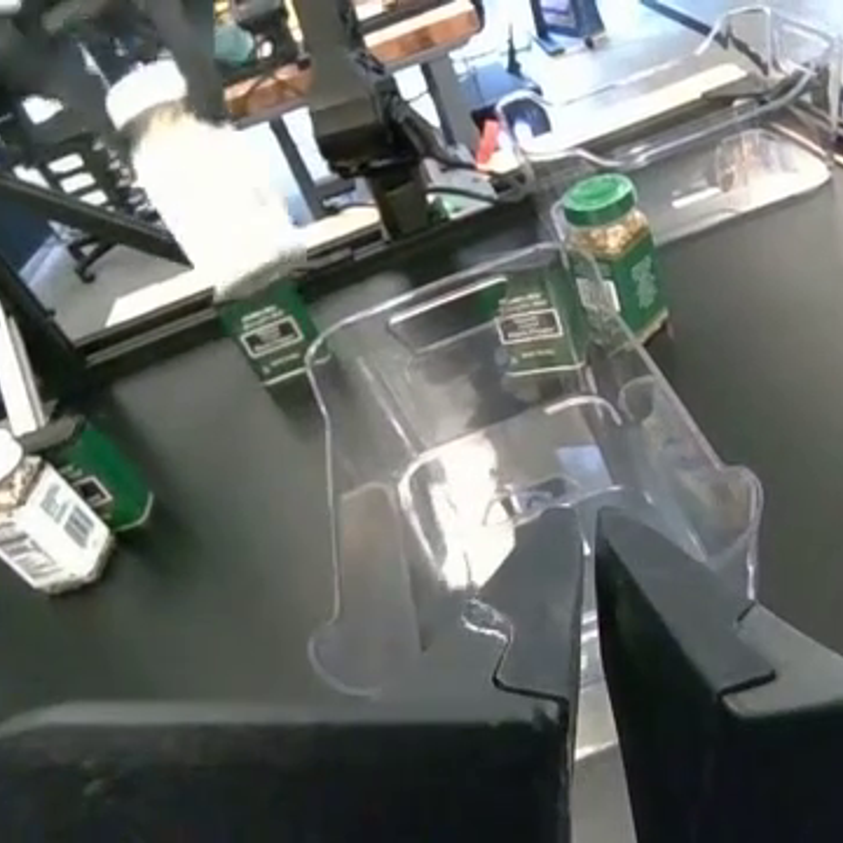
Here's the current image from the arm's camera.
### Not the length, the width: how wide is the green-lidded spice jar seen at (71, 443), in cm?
Side to side, the width of the green-lidded spice jar seen at (71, 443) is about 3.1 centimeters.

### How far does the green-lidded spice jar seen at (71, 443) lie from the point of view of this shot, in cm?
The green-lidded spice jar seen at (71, 443) lies at roughly 41.0 centimeters from the camera.

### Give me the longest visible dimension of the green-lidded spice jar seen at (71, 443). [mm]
The length of the green-lidded spice jar seen at (71, 443) is about 75 millimeters.

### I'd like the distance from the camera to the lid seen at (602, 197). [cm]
The depth of the lid seen at (602, 197) is 39.5 centimeters.

